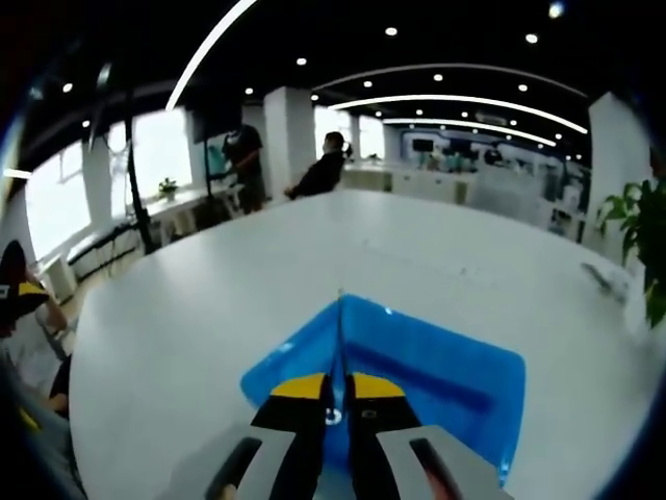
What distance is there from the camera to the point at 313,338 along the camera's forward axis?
0.174 meters

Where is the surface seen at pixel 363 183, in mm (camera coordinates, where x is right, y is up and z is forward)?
(444, 1327, 3383)

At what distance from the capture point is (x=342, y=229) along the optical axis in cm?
52.2

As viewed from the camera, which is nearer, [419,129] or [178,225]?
[178,225]

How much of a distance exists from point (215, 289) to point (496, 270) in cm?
48.7

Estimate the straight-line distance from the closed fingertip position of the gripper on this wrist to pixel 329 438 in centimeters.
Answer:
6.5

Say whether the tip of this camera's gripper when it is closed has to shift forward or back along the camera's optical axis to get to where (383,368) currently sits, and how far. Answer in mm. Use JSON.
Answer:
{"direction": "forward", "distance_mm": 57}

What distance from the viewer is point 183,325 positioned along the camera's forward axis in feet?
0.782

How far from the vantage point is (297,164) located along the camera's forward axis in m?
3.859

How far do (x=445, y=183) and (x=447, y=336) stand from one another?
2490mm

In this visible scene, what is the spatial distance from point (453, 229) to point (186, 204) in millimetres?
2065

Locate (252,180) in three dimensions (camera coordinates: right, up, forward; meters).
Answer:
(-0.978, 0.994, 2.312)

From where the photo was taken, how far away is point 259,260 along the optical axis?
396 mm

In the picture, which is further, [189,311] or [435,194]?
[435,194]

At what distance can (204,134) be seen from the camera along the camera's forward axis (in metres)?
1.290

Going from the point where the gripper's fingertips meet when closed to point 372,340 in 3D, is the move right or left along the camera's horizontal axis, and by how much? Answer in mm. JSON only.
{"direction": "right", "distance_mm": 29}

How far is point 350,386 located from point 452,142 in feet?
19.673

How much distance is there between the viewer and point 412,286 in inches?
11.88

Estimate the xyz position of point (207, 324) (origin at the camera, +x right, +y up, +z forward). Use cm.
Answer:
(-16.6, -7.5, 24.3)

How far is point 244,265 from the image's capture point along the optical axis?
383 mm

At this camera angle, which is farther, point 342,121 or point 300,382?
point 342,121

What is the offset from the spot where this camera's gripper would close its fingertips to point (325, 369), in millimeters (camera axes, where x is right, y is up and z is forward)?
(-14, -32, 60)

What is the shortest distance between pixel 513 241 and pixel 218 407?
67.4 cm

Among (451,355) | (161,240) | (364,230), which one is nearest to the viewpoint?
(451,355)

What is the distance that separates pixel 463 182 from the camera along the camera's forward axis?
7.074 feet

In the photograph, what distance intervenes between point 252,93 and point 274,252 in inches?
181.64

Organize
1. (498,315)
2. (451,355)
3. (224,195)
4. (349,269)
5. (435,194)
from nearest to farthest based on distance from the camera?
(451,355) < (498,315) < (349,269) < (224,195) < (435,194)
